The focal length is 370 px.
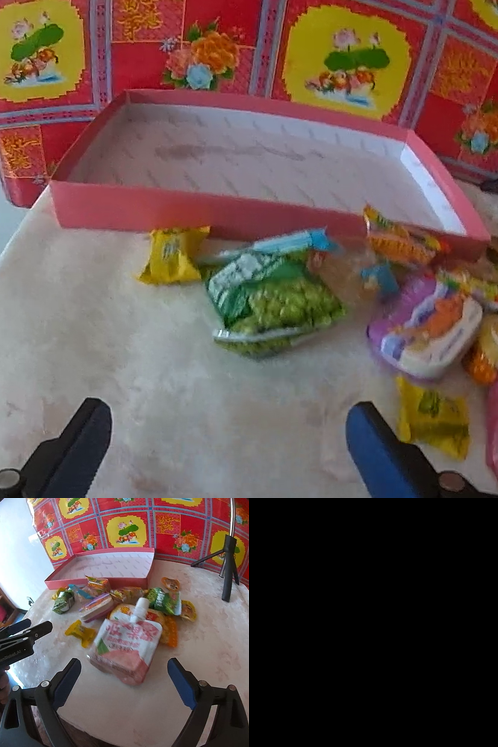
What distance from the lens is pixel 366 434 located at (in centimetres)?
9.3

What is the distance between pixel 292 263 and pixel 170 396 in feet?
0.258

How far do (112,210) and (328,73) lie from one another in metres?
0.233

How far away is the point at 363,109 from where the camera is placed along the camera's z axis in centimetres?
32.8

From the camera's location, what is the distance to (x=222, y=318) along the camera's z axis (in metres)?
0.160

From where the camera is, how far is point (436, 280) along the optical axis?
187mm

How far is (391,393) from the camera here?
152mm

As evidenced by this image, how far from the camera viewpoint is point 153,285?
17.9 centimetres

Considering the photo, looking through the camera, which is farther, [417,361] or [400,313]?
[400,313]

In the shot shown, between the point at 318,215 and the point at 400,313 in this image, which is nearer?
the point at 400,313

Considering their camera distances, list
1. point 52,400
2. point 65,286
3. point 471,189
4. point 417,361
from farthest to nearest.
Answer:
point 471,189, point 65,286, point 417,361, point 52,400

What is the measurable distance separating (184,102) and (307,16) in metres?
0.138

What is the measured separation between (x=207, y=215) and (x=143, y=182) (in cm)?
7.6

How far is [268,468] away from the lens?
120 mm

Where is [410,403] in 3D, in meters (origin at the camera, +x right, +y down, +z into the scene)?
(0.071, 0.063, 0.137)

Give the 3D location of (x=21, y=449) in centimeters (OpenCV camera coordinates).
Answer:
(-8.8, 7.4, 10.6)

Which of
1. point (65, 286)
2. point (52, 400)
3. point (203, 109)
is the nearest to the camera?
point (52, 400)

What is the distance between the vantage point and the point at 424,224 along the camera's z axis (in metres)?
0.265

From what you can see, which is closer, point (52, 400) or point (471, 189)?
point (52, 400)

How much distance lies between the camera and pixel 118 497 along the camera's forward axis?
10.2cm

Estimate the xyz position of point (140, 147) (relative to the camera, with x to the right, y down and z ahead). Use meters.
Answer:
(-0.087, -0.085, 0.285)

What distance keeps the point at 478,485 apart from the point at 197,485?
0.421 feet

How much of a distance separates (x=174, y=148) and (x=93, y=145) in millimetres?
66
